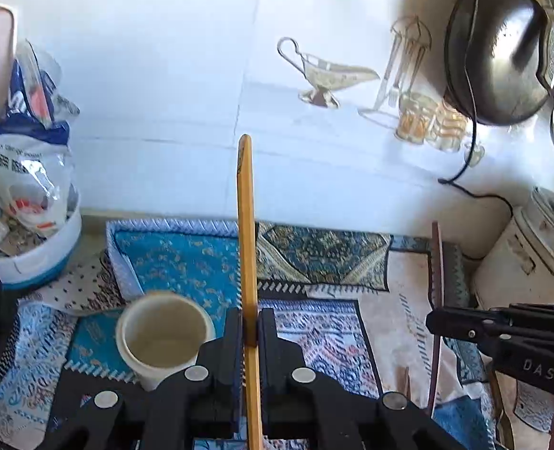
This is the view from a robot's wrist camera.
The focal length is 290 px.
The yellow chopstick at (246, 232) to the cup at (163, 342), how far?
Answer: 21 centimetres
Give the depth of the white tiled wall at (166, 56) relative to the camera.
Answer: 29 centimetres
Quick one: depth of the yellow chopstick at (246, 232)?
Answer: 13 centimetres
Find the distance between the cup at (163, 342) and the camera.
Answer: 27 centimetres
What's the straight distance from the surface at (324, 59) over to the surface at (206, 12)?
Answer: 15 centimetres
I need the actual distance from the surface at (336, 191) to the surface at (210, 24), not the on-screen one.
Answer: 29 centimetres
